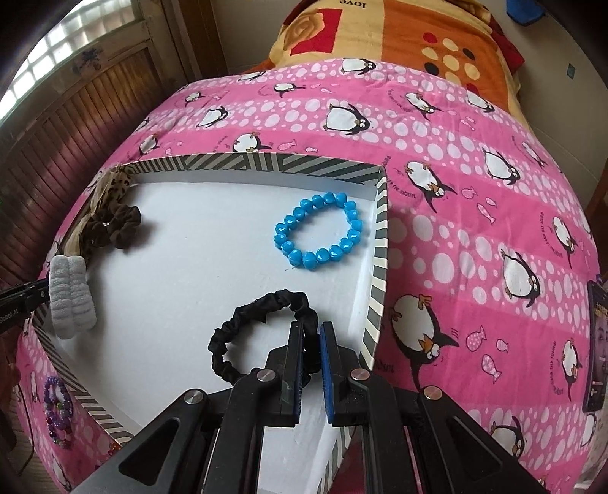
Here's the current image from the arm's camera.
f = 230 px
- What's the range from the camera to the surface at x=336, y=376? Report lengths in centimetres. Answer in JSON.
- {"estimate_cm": 8}
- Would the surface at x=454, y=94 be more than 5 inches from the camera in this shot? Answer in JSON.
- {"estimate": true}
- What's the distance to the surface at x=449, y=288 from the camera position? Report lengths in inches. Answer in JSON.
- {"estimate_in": 6}
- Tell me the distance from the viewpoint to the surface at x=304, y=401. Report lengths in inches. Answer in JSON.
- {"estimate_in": 5}
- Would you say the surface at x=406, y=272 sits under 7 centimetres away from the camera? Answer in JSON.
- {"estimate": false}
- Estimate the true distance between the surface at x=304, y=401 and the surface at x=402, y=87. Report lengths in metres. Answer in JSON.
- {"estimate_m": 0.37}
